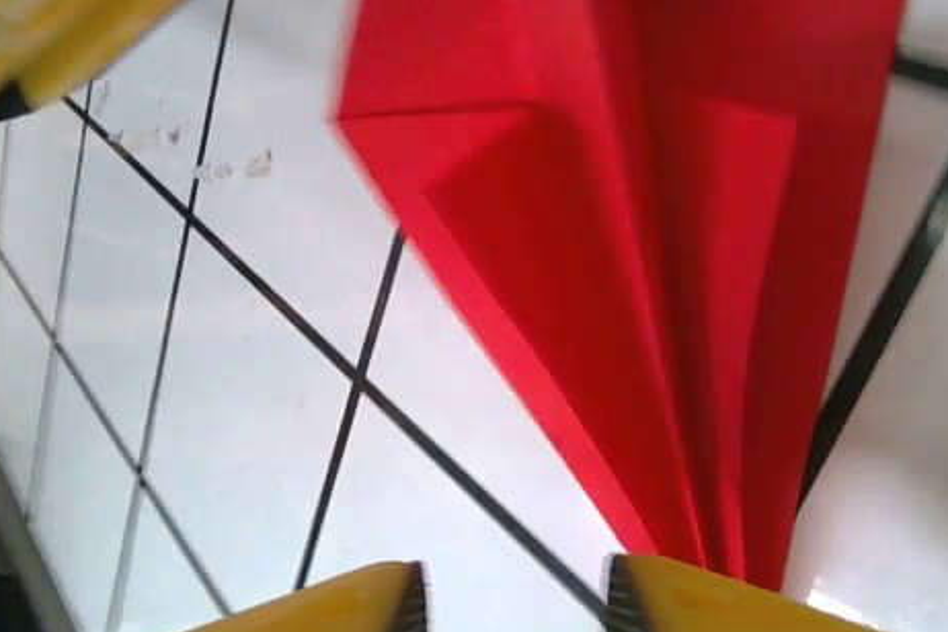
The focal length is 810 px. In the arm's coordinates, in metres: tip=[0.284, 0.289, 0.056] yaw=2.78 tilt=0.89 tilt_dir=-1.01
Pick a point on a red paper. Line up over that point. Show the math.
Red paper: at (620, 52)
Going straight down, the gripper lands at: (704, 532)
Error right in the image ≈ -0.011 m
Error up in the image ≈ 0.075 m
Image right, in the arm's axes = (cos(yaw), sin(yaw)) = (cos(2.78), sin(2.78)) = (-0.935, 0.354)
Image up, in the arm's axes = (-sin(yaw), cos(yaw)) = (-0.354, -0.935)
Move = error right * image right + error up * image up = -0.011 * (-0.935, 0.354) + 0.075 * (-0.354, -0.935) = (-0.016, -0.074) m
New position = tip + move = (0.284, 0.289) + (-0.016, -0.074) = (0.268, 0.215) m
Distance to move = sqrt((-0.016)^2 + (-0.074)^2) = 0.076 m
Lined up already (within 0.02 m)? 0.076 >= 0.02, so no
